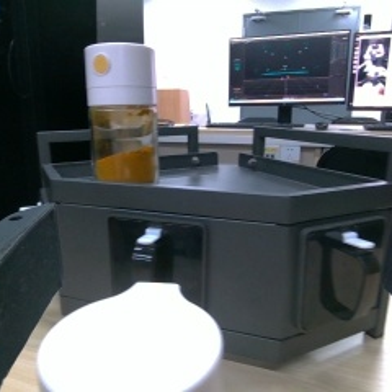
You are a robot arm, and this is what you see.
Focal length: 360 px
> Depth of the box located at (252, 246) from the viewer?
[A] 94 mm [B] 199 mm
[B] 199 mm
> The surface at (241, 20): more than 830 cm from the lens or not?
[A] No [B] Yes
[A] No
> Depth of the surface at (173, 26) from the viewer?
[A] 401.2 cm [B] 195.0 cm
[A] 401.2 cm
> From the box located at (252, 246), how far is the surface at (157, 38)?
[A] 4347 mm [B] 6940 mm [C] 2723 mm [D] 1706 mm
[A] 4347 mm
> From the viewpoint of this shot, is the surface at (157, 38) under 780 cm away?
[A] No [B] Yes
[B] Yes
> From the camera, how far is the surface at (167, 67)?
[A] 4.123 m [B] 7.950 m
[A] 4.123 m
